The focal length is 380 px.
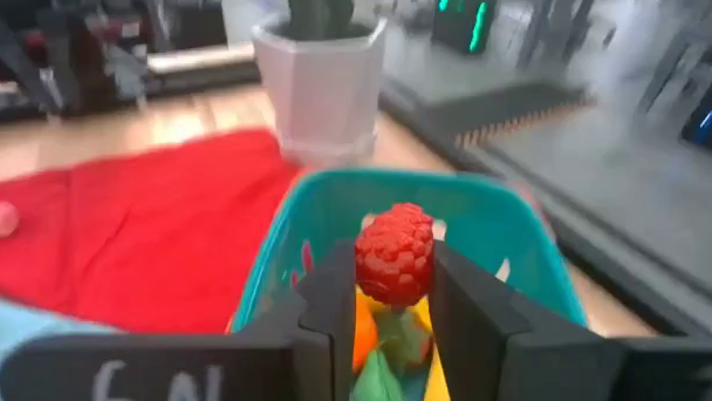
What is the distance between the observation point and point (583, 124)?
2.434m

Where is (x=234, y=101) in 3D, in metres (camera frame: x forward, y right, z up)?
(0.573, -0.183, 0.149)

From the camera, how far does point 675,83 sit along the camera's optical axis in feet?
8.749

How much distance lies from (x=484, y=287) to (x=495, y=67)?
3439 mm

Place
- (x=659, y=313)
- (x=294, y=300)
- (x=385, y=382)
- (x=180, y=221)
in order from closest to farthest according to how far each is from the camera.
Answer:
1. (x=294, y=300)
2. (x=385, y=382)
3. (x=659, y=313)
4. (x=180, y=221)

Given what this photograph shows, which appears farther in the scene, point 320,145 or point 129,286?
point 320,145

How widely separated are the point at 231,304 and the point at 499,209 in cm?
21.3

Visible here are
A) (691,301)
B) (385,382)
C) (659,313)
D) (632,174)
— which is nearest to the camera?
(385,382)

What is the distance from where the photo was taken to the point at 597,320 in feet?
0.977

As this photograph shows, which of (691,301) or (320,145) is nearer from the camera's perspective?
(320,145)

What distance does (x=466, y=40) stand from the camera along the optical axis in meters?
3.227

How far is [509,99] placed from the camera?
2658 millimetres

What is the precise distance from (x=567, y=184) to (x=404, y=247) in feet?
6.920

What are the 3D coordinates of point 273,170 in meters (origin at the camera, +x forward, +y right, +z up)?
(0.428, -0.093, 0.034)

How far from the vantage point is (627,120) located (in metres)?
2.507

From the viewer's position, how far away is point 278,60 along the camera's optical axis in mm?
373

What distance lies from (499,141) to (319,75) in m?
2.081

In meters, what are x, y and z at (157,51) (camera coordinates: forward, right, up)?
(0.387, -0.204, 0.153)

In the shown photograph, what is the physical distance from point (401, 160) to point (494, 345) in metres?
0.408

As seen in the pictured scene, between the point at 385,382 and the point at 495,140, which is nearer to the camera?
the point at 385,382

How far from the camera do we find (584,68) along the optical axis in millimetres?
3185

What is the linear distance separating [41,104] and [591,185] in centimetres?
217.7

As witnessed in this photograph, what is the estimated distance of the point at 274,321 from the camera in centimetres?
6.3
